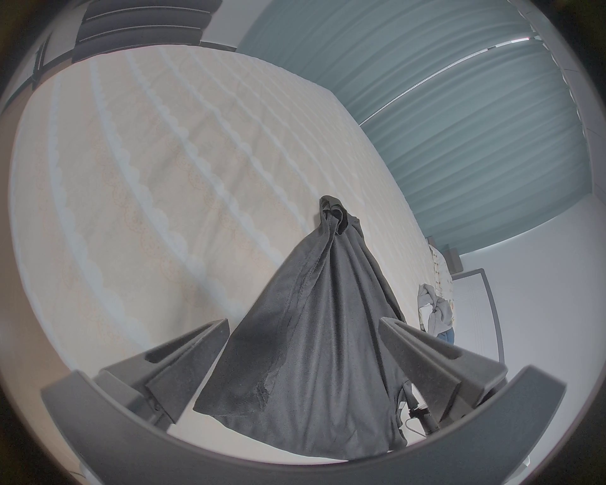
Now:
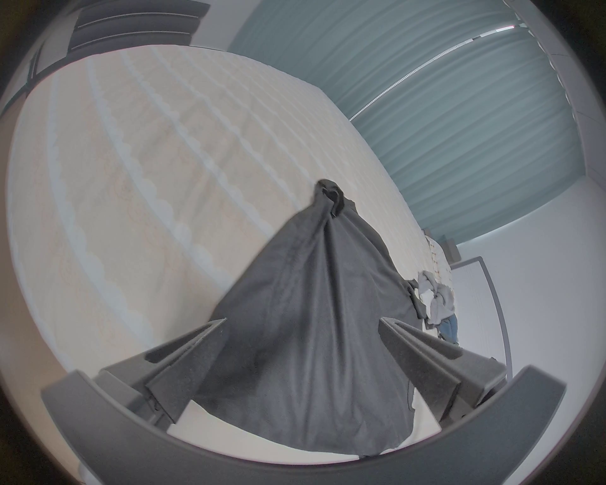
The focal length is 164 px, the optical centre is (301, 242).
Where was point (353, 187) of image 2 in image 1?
[359, 201]
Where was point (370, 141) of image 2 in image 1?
[379, 147]
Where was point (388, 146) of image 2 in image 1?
[396, 152]
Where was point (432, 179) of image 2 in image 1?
[439, 188]
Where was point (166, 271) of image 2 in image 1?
[183, 305]
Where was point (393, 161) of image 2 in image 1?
[401, 167]
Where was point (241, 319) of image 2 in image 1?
[252, 346]
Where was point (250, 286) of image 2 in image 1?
[260, 316]
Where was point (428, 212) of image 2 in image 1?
[432, 220]
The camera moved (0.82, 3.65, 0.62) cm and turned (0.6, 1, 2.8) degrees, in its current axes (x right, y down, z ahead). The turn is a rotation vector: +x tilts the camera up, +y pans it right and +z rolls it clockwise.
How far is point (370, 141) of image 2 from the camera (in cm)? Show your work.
In image 1: (379, 147)
Lens distortion: too large to triangulate
Depth by eye ≈ 121.4 cm
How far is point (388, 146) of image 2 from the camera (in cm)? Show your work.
In image 1: (396, 152)
Lens distortion: too large to triangulate
Depth by eye ≈ 117.7 cm
